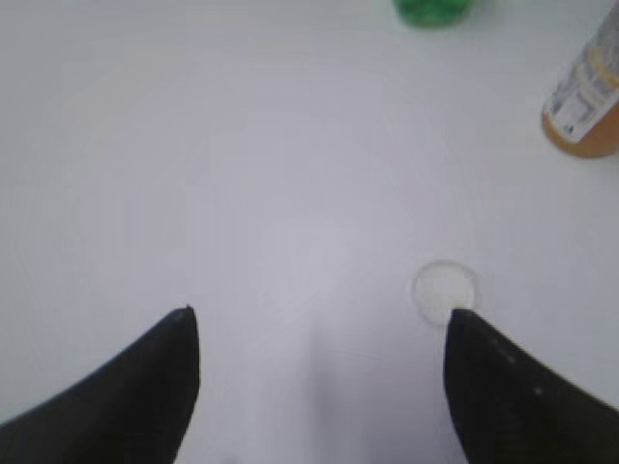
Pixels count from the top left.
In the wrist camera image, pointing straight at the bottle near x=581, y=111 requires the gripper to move up.
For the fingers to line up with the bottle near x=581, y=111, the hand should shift 14.2 centimeters to the right.
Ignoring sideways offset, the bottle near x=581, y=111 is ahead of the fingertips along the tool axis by 16.3 centimeters.
